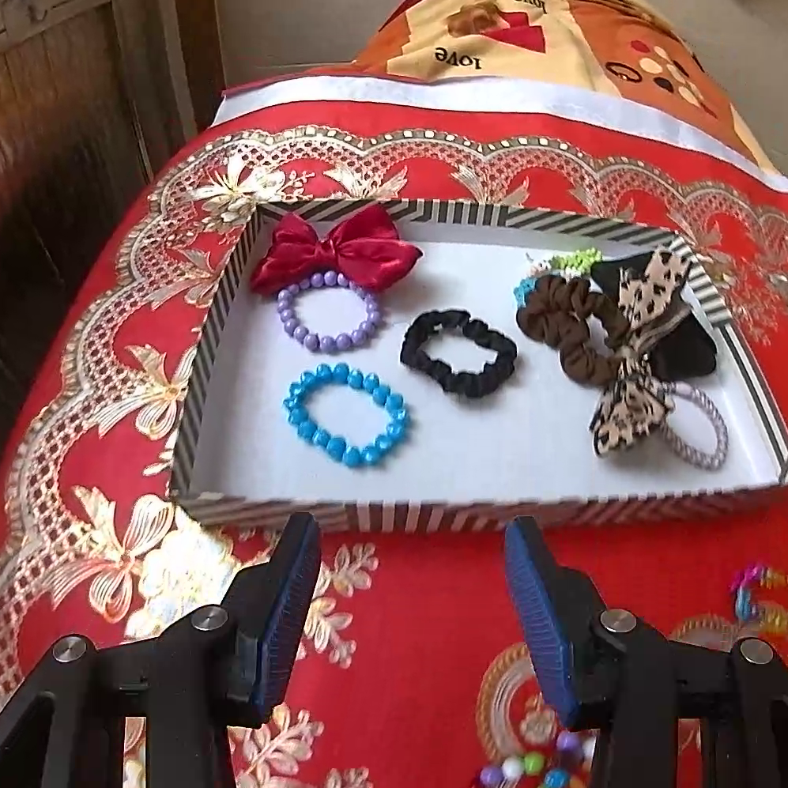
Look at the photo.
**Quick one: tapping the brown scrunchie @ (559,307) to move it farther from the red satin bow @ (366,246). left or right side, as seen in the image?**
left

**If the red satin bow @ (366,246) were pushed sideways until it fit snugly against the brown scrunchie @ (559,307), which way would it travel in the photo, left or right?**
right

